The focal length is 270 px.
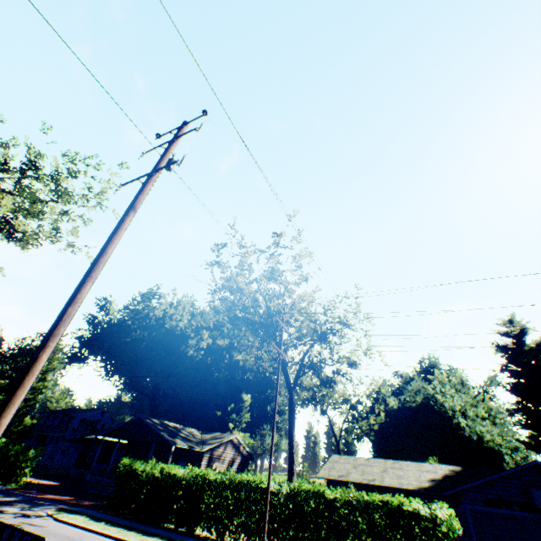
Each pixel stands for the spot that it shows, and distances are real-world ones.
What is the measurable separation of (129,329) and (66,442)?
19.9 metres

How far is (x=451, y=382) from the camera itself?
5781 centimetres

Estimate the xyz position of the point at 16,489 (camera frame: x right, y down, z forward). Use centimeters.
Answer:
(-2053, 1766, 2186)

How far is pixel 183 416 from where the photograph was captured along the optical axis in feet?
186

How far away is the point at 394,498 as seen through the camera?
475 inches

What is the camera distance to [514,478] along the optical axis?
17438 mm

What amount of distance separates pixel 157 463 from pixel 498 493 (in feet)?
72.6

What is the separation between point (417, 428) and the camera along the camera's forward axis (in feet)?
156

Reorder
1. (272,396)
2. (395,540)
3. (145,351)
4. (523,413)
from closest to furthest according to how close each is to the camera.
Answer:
(395,540)
(523,413)
(145,351)
(272,396)

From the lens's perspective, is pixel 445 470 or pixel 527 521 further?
pixel 445 470

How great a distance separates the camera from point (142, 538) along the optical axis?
42.2ft

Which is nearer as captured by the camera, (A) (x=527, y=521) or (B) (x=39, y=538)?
(B) (x=39, y=538)

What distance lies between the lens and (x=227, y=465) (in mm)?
32125

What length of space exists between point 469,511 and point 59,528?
23.6 m

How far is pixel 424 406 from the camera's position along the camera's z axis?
155 feet

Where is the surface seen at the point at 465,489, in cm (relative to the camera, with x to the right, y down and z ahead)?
(1300, 1463, 1805)

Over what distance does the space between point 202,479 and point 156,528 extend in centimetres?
308

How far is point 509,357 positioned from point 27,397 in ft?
216

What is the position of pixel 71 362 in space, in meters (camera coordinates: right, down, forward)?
(-41.60, 19.17, 56.53)

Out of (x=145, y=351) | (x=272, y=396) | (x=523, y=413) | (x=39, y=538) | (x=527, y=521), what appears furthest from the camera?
(x=272, y=396)

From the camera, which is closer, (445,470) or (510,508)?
(510,508)

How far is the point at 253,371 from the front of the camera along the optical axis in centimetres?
5612

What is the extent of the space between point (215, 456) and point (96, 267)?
32993 millimetres
